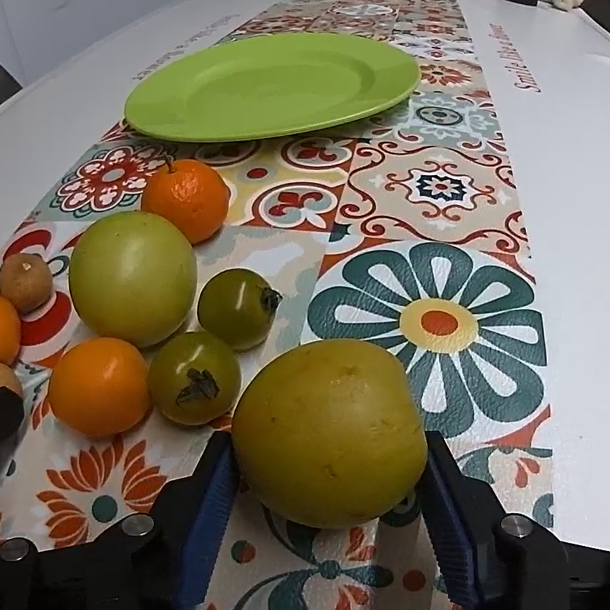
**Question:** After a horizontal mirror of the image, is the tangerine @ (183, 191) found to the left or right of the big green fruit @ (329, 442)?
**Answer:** right

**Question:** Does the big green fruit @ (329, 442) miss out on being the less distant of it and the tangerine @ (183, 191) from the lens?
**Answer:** no

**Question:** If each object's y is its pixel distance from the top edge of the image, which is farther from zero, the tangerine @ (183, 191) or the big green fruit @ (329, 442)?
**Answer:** the big green fruit

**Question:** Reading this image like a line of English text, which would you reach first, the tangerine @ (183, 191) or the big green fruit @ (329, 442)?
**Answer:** the tangerine

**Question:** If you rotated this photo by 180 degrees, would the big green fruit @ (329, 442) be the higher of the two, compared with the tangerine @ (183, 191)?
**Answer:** yes

